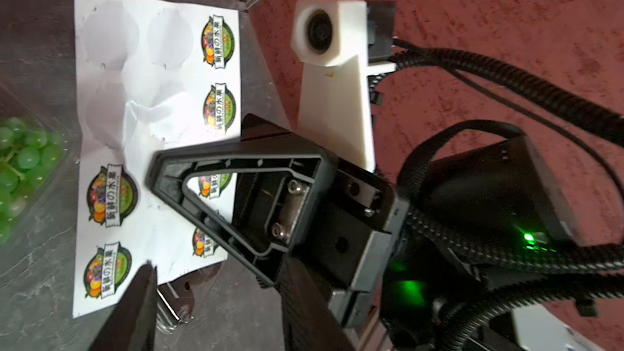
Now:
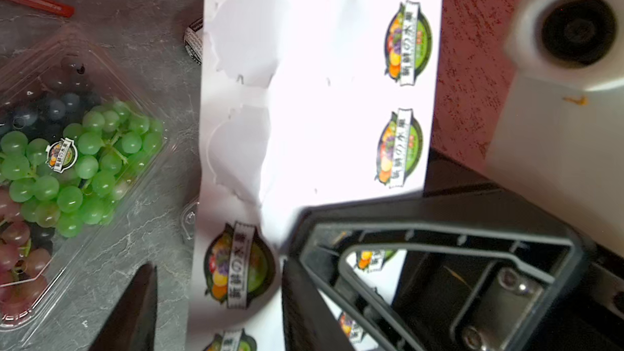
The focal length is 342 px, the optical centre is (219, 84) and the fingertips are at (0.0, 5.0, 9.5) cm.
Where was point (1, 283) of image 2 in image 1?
out of view
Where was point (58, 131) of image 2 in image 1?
out of view
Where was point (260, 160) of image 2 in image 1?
[121, 118]
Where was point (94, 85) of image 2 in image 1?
out of view
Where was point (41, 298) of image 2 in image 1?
out of view
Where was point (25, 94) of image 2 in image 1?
out of view
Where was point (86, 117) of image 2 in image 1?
out of view
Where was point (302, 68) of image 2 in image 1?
[145, 58]
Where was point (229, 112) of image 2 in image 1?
[97, 87]
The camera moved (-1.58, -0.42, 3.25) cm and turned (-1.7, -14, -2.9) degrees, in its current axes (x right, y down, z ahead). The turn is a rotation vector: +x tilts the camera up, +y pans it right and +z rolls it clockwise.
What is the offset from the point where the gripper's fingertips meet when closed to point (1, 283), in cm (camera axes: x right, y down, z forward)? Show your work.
In image 1: out of view, so can't triangulate
Depth: about 25.3 cm
Right of the camera: about -16.2 cm
Down from the camera: about 13.9 cm
Offset = (right, down, depth) - fingertips = (-16.2, 13.9, 25.3) - (0.0, 5.0, 9.5) = (-16.2, 8.9, 15.8) cm
Would the fingertips close on that exact spot? no
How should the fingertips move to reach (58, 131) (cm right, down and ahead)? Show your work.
In image 1: out of view, so can't triangulate
Depth: about 29.2 cm
Right of the camera: about -13.8 cm
Down from the camera: about 3.8 cm
Offset = (right, down, depth) - fingertips = (-13.8, 3.8, 29.2) - (0.0, 5.0, 9.5) = (-13.8, -1.2, 19.7) cm
Would the fingertips close on that exact spot? no
